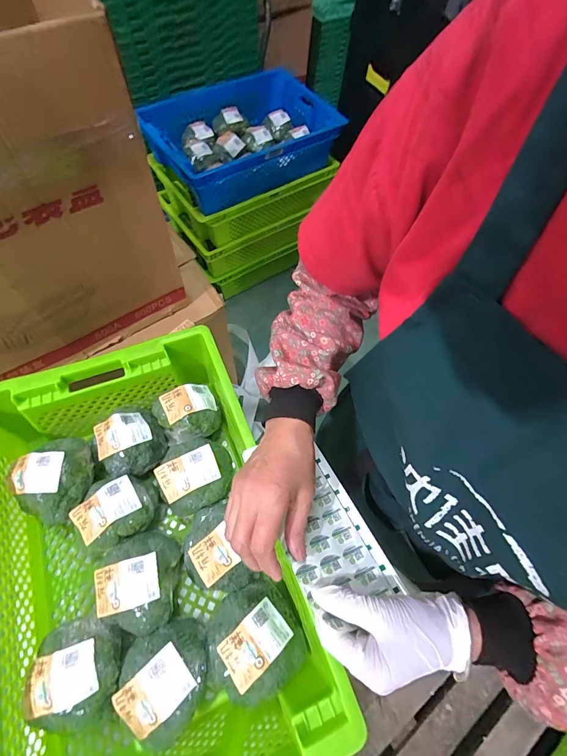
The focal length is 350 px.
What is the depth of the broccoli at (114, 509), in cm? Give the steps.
Opposite edges: (75, 529), (156, 488)
True span ≈ 15.1 cm
Apparent span = √((156 − 75)² + (529 − 488)²) = 91 px
Distance = focal length × true span ÷ apparent span = 350 × 15.1 ÷ 91 = 58.1 cm
